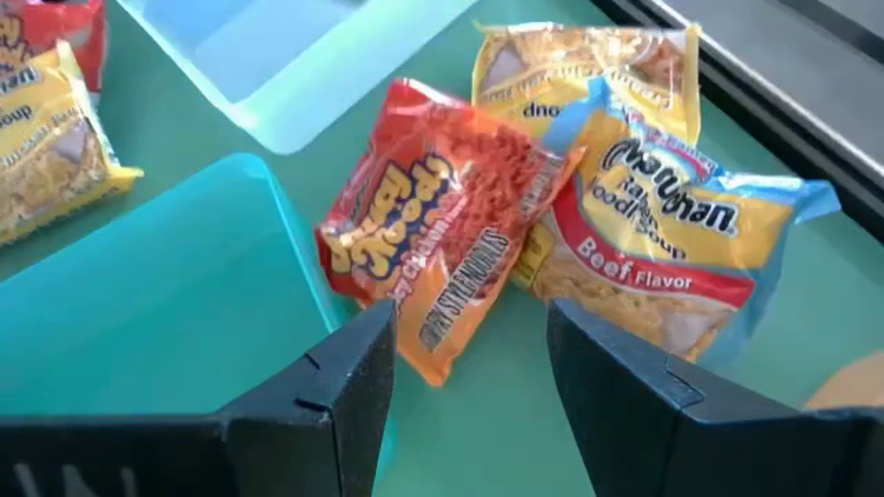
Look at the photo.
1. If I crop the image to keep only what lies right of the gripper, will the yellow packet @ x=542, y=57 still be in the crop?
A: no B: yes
B
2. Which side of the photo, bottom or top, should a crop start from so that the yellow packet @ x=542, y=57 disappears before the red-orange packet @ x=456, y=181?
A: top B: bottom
A
